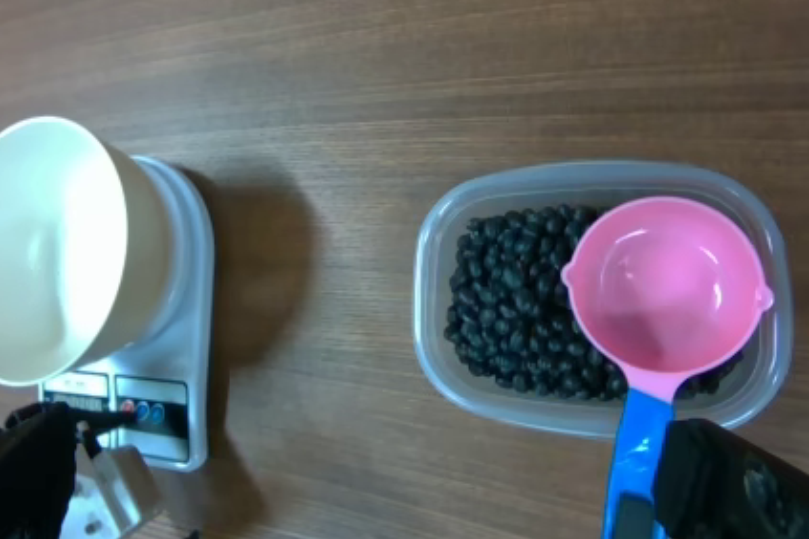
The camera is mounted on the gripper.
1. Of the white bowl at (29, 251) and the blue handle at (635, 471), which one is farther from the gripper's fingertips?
the white bowl
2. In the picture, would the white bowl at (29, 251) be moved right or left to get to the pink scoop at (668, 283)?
right
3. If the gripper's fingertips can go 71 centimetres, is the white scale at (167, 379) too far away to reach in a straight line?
no
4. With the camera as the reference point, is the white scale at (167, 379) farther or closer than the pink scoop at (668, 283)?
farther
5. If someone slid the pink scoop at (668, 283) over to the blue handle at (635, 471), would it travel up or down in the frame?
down
